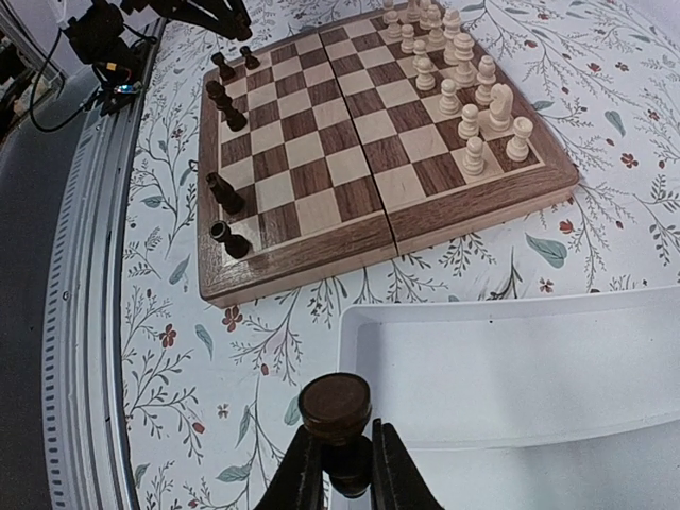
how far the spot at x=589, y=249 from the tray @ x=510, y=372
Measure in cm. Format: JSON
Answer: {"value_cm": 10.6}
Pick the nearer of the tray @ x=510, y=372 and the spot at x=310, y=260. Format: JSON
Answer: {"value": "tray @ x=510, y=372"}
Depth of the spot at x=120, y=97 from the viewer (cm)? Format: JSON
Answer: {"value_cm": 44.2}
Is it more than 11 cm from the camera to the spot at x=460, y=426? Format: JSON
Answer: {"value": true}
Under 30 cm from the camera, the spot at x=525, y=338? Format: JSON
Answer: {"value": true}
How much is the distance from the spot at x=310, y=260 to the spot at x=460, y=426 (cm)? Format: JSON
Answer: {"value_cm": 14.1}
